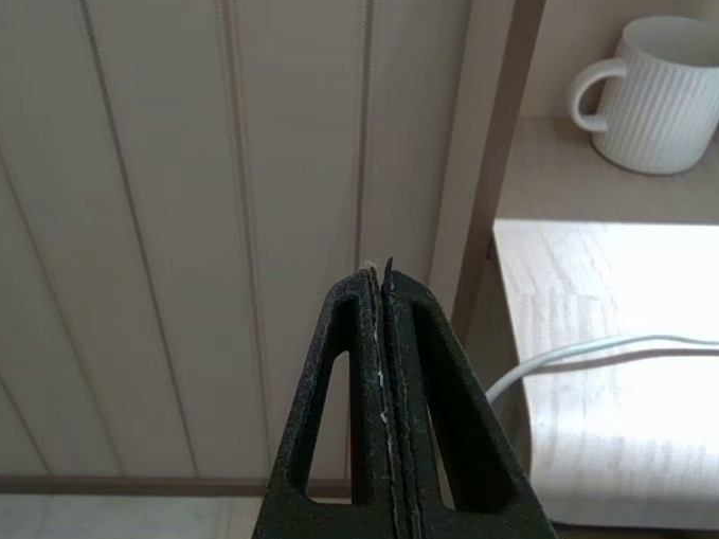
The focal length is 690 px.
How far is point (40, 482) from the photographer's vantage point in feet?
3.365

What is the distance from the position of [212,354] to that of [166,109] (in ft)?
1.111

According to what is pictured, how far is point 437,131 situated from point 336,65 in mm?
113

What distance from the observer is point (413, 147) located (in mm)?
659

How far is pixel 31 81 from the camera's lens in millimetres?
592

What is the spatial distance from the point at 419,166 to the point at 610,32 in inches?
7.65

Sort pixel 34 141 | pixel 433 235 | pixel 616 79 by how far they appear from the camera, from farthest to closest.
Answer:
pixel 433 235, pixel 34 141, pixel 616 79

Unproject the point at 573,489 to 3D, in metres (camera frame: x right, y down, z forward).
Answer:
(0.116, 0.121, 0.380)

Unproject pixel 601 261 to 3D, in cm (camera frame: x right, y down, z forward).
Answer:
(16.3, -0.6, 48.1)

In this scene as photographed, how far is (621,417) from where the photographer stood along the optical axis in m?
0.388

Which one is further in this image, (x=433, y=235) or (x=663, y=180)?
(x=433, y=235)

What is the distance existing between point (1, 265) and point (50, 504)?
48.1 centimetres

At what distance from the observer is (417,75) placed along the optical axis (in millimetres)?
610

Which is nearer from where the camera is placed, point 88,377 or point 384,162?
point 384,162

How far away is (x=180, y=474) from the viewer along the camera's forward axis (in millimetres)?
1040

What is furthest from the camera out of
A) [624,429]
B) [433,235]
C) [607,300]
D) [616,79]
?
[433,235]

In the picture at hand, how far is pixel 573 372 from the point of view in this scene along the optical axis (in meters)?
0.405

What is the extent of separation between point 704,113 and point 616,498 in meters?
0.302

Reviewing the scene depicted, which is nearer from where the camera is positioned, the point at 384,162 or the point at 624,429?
the point at 624,429

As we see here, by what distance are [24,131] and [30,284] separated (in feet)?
0.659

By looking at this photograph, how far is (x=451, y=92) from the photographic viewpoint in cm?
62.0

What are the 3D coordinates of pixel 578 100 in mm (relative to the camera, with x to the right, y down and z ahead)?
(165, -129, 548)

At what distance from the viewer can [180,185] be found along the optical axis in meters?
0.677
